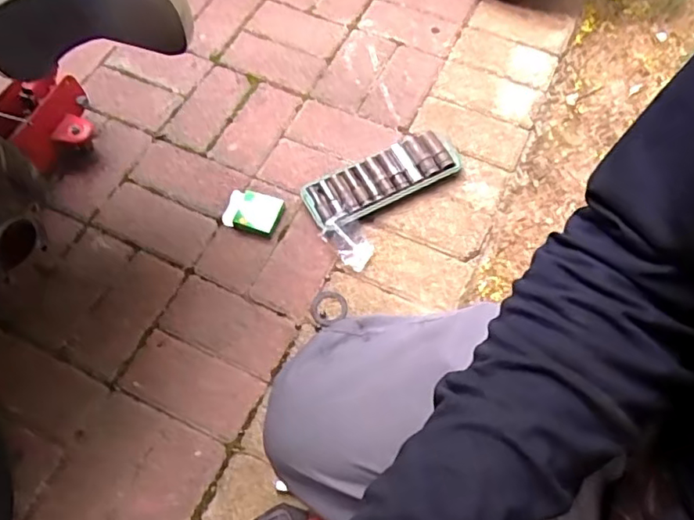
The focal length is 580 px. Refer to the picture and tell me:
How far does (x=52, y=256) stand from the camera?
0.918 metres

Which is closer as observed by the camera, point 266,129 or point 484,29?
point 266,129

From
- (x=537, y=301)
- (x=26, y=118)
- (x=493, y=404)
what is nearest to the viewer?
(x=493, y=404)

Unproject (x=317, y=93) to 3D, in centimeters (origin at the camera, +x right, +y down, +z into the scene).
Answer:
(-5.5, -30.9, 106.3)

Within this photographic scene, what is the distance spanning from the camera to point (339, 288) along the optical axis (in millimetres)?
892

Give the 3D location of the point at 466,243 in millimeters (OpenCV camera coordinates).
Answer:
(193, -27, 931)

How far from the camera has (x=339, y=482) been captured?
20.52 inches

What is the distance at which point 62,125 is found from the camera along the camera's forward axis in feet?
3.071

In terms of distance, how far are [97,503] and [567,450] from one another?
2.217 feet

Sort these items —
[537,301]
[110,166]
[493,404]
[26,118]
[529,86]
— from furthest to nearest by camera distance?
[529,86], [110,166], [26,118], [537,301], [493,404]

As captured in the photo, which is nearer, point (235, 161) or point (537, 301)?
point (537, 301)

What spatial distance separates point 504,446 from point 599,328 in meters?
0.086

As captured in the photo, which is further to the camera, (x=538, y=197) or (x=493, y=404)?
(x=538, y=197)

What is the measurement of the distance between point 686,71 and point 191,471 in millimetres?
724

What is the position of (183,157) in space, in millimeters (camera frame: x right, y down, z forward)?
(-281, -177, 991)

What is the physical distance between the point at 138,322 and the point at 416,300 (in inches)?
16.49

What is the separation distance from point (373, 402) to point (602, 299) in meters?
0.253

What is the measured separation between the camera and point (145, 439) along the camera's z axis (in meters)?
0.799

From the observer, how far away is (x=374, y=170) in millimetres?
960

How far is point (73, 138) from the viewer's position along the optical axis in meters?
0.952

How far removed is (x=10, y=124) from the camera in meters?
0.879

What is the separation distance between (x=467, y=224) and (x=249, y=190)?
0.366 m

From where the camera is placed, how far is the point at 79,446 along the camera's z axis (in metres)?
0.799
